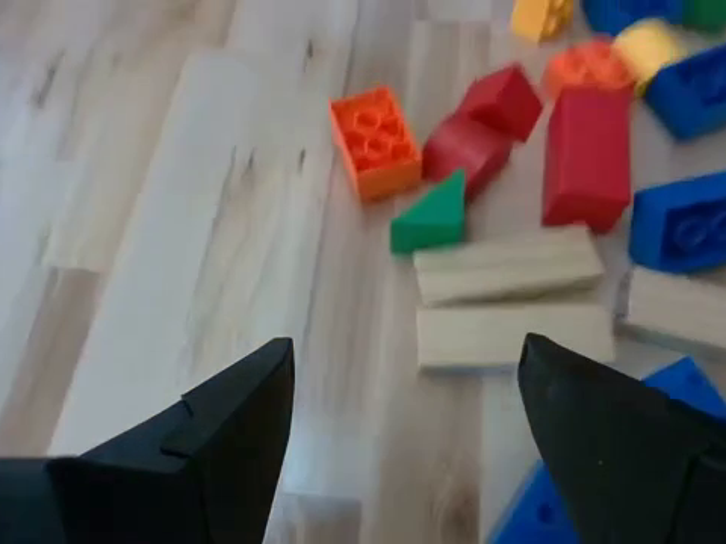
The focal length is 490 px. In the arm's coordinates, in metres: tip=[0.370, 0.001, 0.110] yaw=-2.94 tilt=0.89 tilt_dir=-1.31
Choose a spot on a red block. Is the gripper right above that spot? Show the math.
Red block: at (589, 133)
Going straight down, the gripper lands at: (406, 450)
Offset right in the image ≈ 0.084 m
Offset up in the image ≈ 0.120 m
Image right, in the arm's axes = (cos(yaw), sin(yaw)) = (cos(-2.94), sin(-2.94)) = (-0.980, -0.200)
Image up, in the arm's axes = (-sin(yaw), cos(yaw)) = (0.200, -0.980)
Move = offset right × image right + offset up × image up = 0.084 × (-0.980, -0.200) + 0.120 × (0.200, -0.980) = (-0.058, -0.134) m
New position = tip + move = (0.370, 0.001) + (-0.058, -0.134) = (0.312, -0.133) m
Length of the move = √((-0.058)² + (-0.134)²) = 0.146 m
Lined up (within 0.02 m)? 0.146 ≥ 0.02, so no
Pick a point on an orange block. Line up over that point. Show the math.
Orange block: at (371, 129)
Going straight down, the gripper lands at: (406, 450)
Offset right in the image ≈ -0.010 m
Offset up in the image ≈ 0.137 m
Image right, in the arm's axes = (cos(yaw), sin(yaw)) = (cos(-2.94), sin(-2.94)) = (-0.980, -0.200)
Image up, in the arm's axes = (-sin(yaw), cos(yaw)) = (0.200, -0.980)
Move = offset right × image right + offset up × image up = -0.010 × (-0.980, -0.200) + 0.137 × (0.200, -0.980) = (0.037, -0.132) m
New position = tip + move = (0.370, 0.001) + (0.037, -0.132) = (0.407, -0.131) m
Length of the move = √(0.037² + (-0.132)²) = 0.137 m
Already lined up (within 0.02 m)? 0.137 ≥ 0.02, so no
